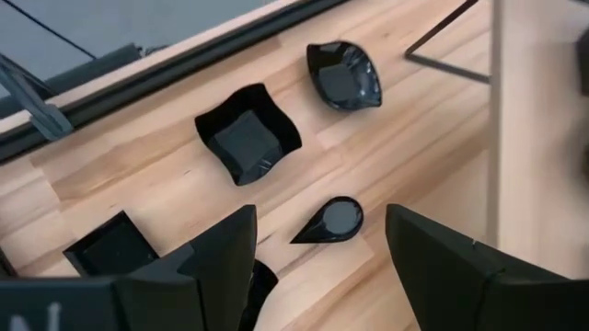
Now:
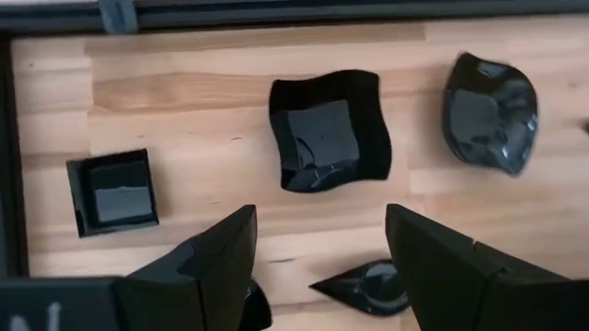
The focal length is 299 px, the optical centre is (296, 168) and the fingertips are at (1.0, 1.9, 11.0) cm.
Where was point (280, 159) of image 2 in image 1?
[226, 168]
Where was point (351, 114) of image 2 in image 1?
[258, 117]
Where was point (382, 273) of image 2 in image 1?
[333, 210]
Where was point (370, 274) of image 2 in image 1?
[326, 214]
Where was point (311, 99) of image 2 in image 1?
[227, 119]
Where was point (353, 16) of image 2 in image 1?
[227, 51]
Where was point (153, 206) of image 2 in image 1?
[152, 251]
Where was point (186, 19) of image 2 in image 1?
[107, 105]
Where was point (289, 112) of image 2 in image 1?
[215, 135]
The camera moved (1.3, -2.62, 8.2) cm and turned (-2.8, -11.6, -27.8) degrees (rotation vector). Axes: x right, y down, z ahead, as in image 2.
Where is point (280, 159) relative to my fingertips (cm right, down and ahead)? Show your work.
Same point in image 1: (226, 168)
Lens distortion: small
With the camera's turn undone = (226, 168) rotated by (2.8, 11.6, 27.8) degrees = (297, 136)
Parallax in y = 136 - 159 = -23 px
Pixels from centre = 136 - 168 = -32 px
Depth = (focal length * move down - pixels from centre * move ahead) / parallax = (299 * (-2.62) - (-32) * 8.2) / (-23) = (-783.38 - (-262.4)) / (-23) = -520.98 / (-23) = 22.7 cm
Right of the camera = (x - centre x) * depth / focal length = (280 - 296) * 22.7 / 299 = -1.2 cm
Down from the camera = (y - centre y) * depth / focal length = (159 - 168) * 22.7 / 299 = -0.7 cm
Offset = (right, down, depth) - fingertips = (-1.2, -0.7, 22.7) - (1.0, 1.9, 11.0) = (-2.2, -2.6, 11.7) cm
Is that point where the fingertips would close? no
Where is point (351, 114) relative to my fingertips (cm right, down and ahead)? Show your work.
Same point in image 1: (258, 117)
Lens distortion: small
With the camera's turn undone = (258, 117) rotated by (2.8, 11.6, 27.8) degrees = (348, 105)
Parallax in y = 105 - 114 = -9 px, too small to triangulate
Estimated depth: about 24.3 cm
Right of the camera = (x - centre x) * depth / focal length = (351 - 296) * 24.3 / 299 = 4.5 cm
Down from the camera = (y - centre y) * depth / focal length = (114 - 168) * 24.3 / 299 = -4.4 cm
Offset = (right, down, depth) - fingertips = (4.5, -4.4, 24.3) - (1.0, 1.9, 11.0) = (3.5, -6.3, 13.3) cm
Is that point where the fingertips would close? no
